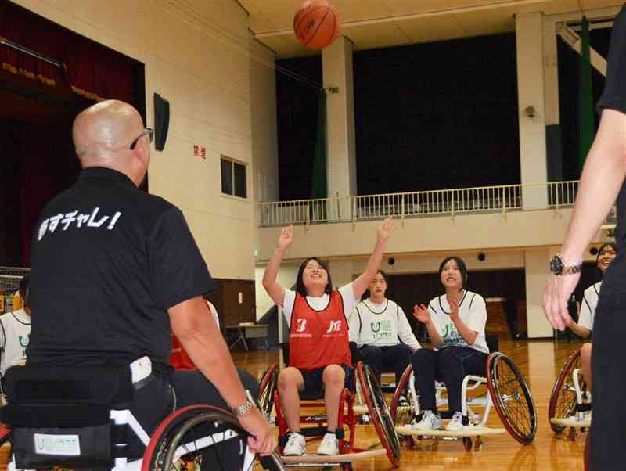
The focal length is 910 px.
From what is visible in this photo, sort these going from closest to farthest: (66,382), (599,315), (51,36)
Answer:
1. (599,315)
2. (66,382)
3. (51,36)

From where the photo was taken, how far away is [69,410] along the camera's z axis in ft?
6.98

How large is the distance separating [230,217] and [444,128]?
581 centimetres

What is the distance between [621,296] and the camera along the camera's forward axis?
1.45 metres

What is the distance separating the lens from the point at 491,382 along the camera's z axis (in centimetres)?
511

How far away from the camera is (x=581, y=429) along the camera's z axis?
18.9 ft

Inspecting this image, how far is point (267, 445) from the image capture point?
2.38 metres

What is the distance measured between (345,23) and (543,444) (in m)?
14.9

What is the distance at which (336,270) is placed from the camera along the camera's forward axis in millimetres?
21016

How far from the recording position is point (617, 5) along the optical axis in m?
18.8

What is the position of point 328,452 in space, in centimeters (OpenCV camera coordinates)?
(7, 106, 447)

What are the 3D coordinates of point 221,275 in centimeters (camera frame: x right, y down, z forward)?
(-175, 76, 1755)

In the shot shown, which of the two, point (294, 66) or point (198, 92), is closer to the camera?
point (198, 92)

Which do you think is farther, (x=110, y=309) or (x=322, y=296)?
(x=322, y=296)

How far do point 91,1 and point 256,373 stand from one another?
576 centimetres

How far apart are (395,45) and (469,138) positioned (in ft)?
8.94

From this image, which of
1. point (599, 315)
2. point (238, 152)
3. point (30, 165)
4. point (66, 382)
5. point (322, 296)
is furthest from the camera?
point (238, 152)

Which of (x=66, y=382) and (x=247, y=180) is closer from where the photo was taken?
(x=66, y=382)

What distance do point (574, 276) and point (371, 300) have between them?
4.99 metres

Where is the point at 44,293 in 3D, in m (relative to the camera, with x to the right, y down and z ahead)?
(-0.67, 0.14, 2.26)

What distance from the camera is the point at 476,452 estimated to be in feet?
17.0

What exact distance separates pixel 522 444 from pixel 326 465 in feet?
4.08

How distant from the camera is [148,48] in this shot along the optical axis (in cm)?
1448
